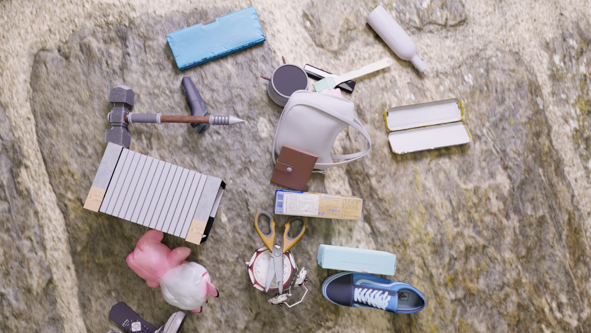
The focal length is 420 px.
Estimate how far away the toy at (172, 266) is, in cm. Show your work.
Edges: (139, 238), (205, 303)
Real size ≈ 20.5 cm
Apparent size = √((205 - 139)² + (303 - 238)²) = 93 px
Distance from the camera = focal length × real size / apparent size = 420 × 20.5 / 93 = 92.6 cm
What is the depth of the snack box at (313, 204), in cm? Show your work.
Edges: (274, 201), (362, 209)
Real size ≈ 21.0 cm
Apparent size = √((362 - 274)² + (209 - 201)²) = 88 px
Distance from the camera = focal length × real size / apparent size = 420 × 21.0 / 88 = 100.2 cm
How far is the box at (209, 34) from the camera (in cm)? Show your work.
Edges: (172, 53), (260, 22)
Real size ≈ 22.9 cm
Apparent size = √((260 - 172)² + (53 - 22)²) = 93 px
Distance from the camera = focal length × real size / apparent size = 420 × 22.9 / 93 = 103.4 cm
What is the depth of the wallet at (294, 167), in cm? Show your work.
Edges: (300, 149), (287, 187)
Real size ≈ 9.5 cm
Apparent size = √((300 - 287)² + (187 - 149)²) = 40 px
Distance from the camera = focal length × real size / apparent size = 420 × 9.5 / 40 = 99.8 cm
